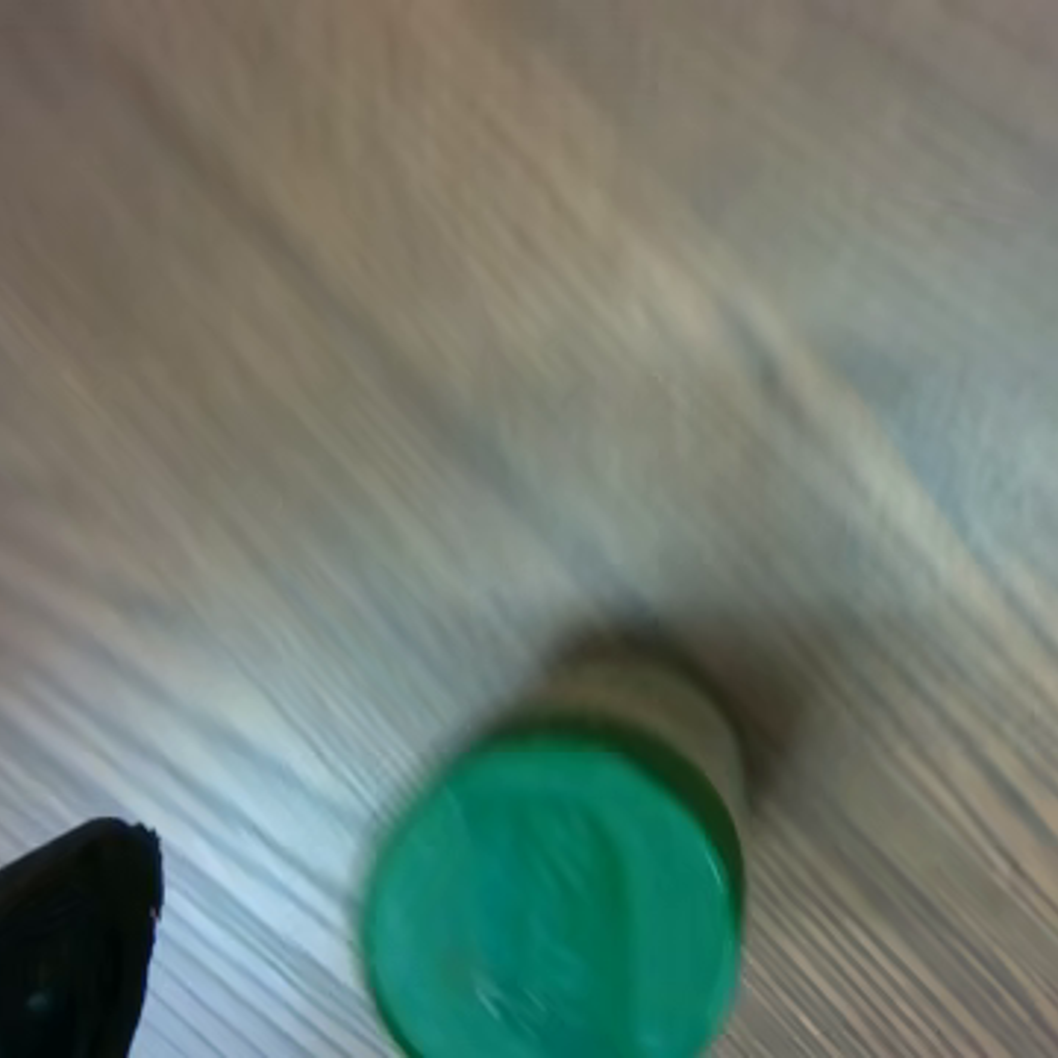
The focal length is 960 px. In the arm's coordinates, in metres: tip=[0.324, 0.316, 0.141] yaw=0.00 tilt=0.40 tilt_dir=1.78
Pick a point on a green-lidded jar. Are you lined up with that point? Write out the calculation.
Green-lidded jar: pixel (551, 924)
Where the gripper would land: (704, 646)
Error right in the picture: about -0.020 m
Error up in the picture: about -0.029 m
Picture right, in the arm's axes = (cos(yaw), sin(yaw)) = (cos(0.00), sin(0.00)) = (1.000, 0.000)
Picture up, in the arm's axes = (-sin(yaw), cos(yaw)) = (0.000, 1.000)
Move = error right * picture right + error up * picture up = -0.020 * (1.000, 0.000) + (-0.029) * (0.000, 1.000) = (-0.020, -0.029) m
New position = tip + move = (0.324, 0.316) + (-0.020, -0.029) = (0.304, 0.287) m
Distance to move = sqrt((-0.020)^2 + (-0.029)^2) = 0.035 m
Lined up (within 0.02 m)? 0.035 >= 0.02, so no
